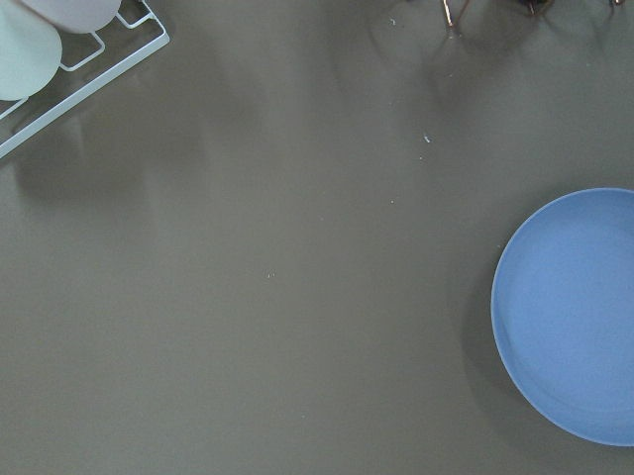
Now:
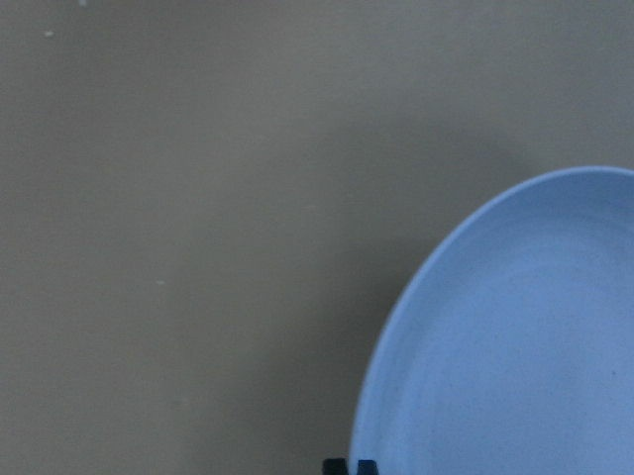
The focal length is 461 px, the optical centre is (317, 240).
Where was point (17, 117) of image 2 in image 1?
[416, 190]
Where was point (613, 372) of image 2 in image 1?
out of view
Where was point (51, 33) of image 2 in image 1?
[420, 154]
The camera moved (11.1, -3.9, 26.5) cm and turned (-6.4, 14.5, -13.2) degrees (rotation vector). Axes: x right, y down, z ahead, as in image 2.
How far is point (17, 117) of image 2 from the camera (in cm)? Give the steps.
In image 1: (416, 190)
Lens distortion: small
With the camera's turn undone = (416, 190) rotated by (6.4, -14.5, 13.2) degrees = (314, 150)
Parallax in x = 314 - 17 = 297 px
Pixels from centre = 314 - 317 = -3 px
Depth = (focal length * move right - pixels from centre * move ahead) / parallax = (461 * 11.1 - (-3) * 26.5) / 297 = (5117.1 - (-79.5)) / 297 = 5196.6 / 297 = 17.5 cm
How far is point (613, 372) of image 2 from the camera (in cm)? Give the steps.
In image 1: out of view, so can't triangulate
Depth by eye ≈ 20.6 cm
